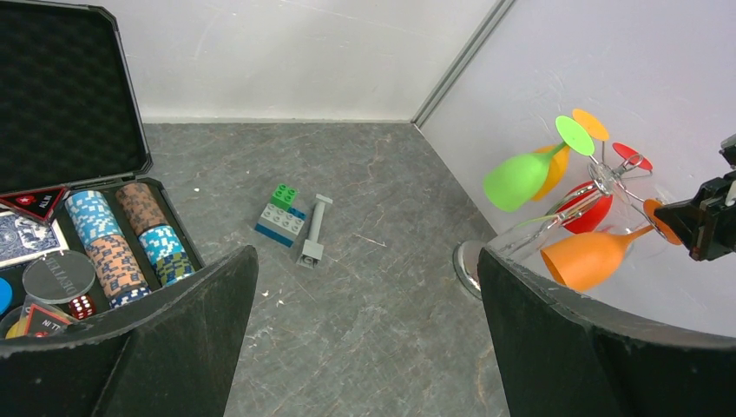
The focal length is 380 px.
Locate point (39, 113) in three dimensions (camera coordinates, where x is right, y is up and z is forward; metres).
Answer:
(-0.389, 0.112, 0.432)

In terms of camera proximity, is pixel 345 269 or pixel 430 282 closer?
pixel 345 269

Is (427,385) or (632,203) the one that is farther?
(632,203)

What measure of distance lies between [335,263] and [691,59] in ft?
2.331

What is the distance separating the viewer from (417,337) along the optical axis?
0.621 m

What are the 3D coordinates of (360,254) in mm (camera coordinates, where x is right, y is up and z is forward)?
(-24, -80, 675)

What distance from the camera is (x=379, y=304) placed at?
0.626 m

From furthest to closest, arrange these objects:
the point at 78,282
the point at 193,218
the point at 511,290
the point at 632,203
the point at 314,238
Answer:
the point at 632,203, the point at 314,238, the point at 193,218, the point at 78,282, the point at 511,290

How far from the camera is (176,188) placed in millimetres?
576

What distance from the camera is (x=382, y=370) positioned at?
0.556m

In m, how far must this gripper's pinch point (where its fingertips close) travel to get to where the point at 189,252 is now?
0.396

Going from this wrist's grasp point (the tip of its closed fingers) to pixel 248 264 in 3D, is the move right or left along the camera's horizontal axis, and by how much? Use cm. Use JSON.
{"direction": "left", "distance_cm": 4.4}

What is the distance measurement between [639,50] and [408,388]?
0.735 m

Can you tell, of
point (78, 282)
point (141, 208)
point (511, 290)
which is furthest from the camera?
point (141, 208)

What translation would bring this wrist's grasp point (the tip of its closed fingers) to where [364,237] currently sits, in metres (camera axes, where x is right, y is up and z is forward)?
(-0.016, -0.033, 0.553)

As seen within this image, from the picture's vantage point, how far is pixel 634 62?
70.7 cm

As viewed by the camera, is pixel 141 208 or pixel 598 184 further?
pixel 598 184

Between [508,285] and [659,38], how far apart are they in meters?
0.807

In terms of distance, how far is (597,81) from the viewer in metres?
0.757

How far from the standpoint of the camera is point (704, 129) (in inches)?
25.47

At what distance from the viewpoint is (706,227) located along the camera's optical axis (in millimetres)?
418

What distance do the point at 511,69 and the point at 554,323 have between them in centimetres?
92.1

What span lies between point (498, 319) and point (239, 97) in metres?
0.708

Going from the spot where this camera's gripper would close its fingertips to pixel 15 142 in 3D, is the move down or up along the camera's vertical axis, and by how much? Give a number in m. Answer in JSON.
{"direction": "up", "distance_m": 0.095}

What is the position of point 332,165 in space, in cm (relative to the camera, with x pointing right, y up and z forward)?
(-8.6, 9.2, 78.4)

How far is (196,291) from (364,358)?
0.499 metres

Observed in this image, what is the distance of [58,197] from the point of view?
0.421 m
